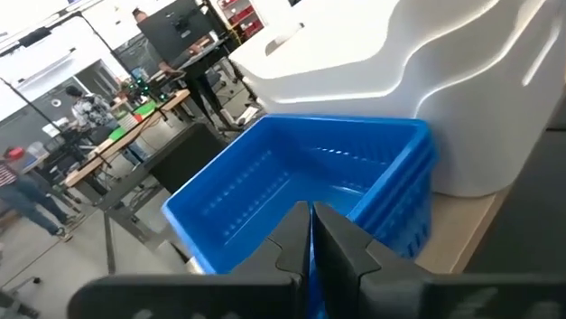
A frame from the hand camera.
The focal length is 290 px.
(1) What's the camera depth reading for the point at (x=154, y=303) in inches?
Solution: 1.4
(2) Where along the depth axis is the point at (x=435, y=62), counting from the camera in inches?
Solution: 4.7
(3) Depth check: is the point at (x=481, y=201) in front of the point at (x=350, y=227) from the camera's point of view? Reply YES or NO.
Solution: NO
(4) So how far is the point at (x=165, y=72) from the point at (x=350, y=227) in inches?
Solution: 129.8
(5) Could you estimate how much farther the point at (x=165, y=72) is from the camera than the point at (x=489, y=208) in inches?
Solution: 112.1
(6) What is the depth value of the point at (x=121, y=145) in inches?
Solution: 97.0
